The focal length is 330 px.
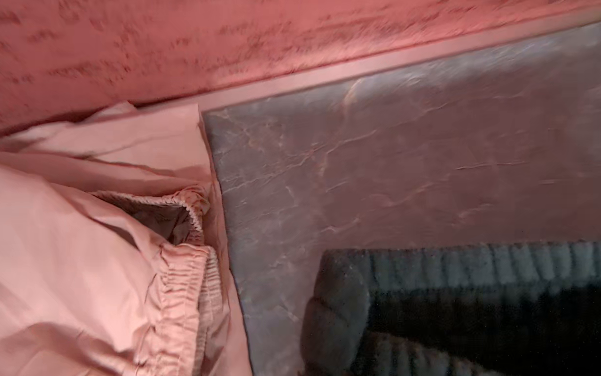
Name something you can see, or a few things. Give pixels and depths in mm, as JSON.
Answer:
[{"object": "pink shorts", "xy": [33, 319], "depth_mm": 286}]

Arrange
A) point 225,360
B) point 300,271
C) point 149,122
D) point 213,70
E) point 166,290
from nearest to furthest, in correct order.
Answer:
point 166,290
point 225,360
point 300,271
point 149,122
point 213,70

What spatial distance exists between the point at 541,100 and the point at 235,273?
35.1 centimetres

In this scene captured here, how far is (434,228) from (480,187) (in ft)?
0.202

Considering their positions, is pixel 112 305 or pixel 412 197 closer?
pixel 112 305

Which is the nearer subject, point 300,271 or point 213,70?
point 300,271

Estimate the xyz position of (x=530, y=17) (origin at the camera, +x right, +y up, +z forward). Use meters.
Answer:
(0.265, 0.181, 0.370)

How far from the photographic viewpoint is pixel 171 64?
352 millimetres

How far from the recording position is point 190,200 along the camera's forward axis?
0.917 feet

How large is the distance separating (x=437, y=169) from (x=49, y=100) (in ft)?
1.315

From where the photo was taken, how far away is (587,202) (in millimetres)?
294

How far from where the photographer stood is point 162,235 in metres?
0.285

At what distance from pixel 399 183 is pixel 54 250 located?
0.962 ft

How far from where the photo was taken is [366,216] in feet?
1.016

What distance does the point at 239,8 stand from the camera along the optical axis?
1.012 ft

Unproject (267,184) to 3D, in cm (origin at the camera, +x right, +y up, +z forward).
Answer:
(-3.2, 0.2, 33.1)

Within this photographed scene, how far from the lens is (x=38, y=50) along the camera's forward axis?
1.016 ft

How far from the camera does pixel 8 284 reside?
29.1 cm
